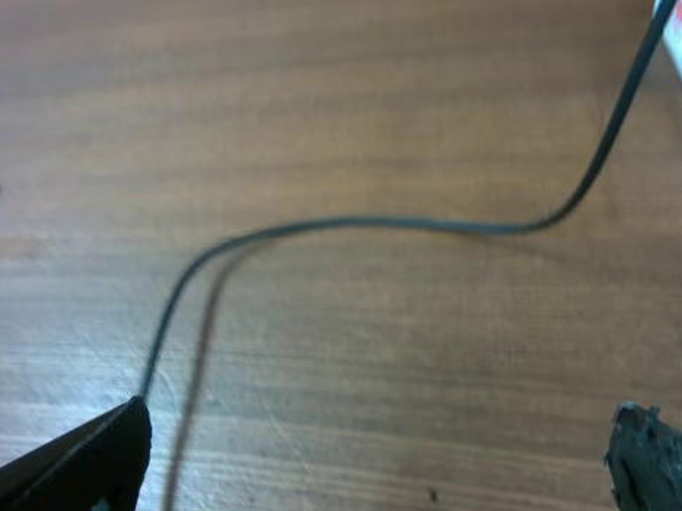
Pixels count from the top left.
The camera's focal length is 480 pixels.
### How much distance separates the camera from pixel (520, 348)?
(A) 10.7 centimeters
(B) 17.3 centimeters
B

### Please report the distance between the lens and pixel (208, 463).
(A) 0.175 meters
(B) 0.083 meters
A

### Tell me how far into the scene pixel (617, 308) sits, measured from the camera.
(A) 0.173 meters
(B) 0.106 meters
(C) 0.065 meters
A

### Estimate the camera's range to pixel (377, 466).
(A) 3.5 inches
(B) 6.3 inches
B

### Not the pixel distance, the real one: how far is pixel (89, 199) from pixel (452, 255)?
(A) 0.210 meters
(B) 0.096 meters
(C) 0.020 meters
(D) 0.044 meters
A

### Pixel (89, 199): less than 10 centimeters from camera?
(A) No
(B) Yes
A

